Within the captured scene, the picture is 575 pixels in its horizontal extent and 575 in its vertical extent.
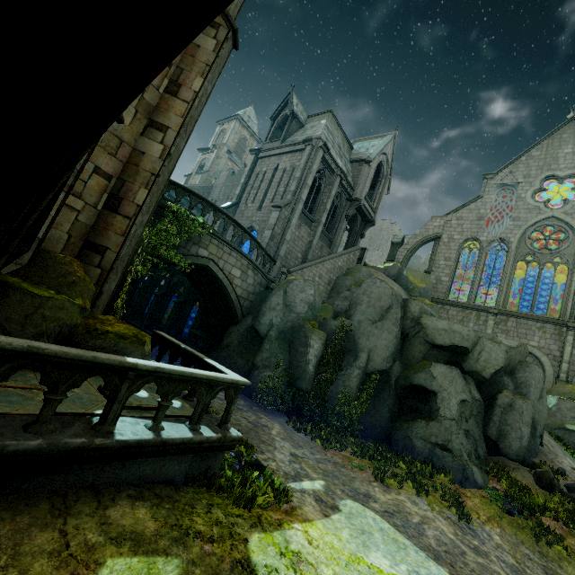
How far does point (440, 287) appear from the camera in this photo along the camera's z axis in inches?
1123

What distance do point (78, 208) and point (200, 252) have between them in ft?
21.2

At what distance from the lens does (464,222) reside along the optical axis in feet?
96.5

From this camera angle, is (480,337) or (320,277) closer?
(480,337)

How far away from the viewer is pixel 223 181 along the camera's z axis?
3644 cm

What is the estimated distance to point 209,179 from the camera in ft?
136

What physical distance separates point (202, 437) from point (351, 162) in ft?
97.2

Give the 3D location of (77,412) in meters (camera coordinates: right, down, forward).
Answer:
(-2.80, 1.67, 3.84)

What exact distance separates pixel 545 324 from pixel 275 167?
2546 centimetres

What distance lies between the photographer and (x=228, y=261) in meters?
14.6

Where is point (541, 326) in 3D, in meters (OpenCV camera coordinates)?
(20.21, 3.11, 22.89)

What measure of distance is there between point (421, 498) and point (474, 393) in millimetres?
6665

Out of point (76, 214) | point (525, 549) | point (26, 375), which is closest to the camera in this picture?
point (26, 375)

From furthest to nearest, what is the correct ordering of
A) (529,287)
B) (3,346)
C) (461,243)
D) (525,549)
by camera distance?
(529,287) > (461,243) > (525,549) > (3,346)

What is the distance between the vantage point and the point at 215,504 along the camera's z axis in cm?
455

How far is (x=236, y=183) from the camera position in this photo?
34312 mm

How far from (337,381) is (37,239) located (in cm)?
1280

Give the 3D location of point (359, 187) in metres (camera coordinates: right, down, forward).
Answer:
(6.84, -9.47, 27.19)

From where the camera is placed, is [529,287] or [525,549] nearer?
[525,549]

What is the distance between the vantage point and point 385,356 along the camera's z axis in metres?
14.4

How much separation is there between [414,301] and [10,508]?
15.8m

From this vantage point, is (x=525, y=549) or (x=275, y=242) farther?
(x=275, y=242)

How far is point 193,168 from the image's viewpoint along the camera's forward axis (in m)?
44.3
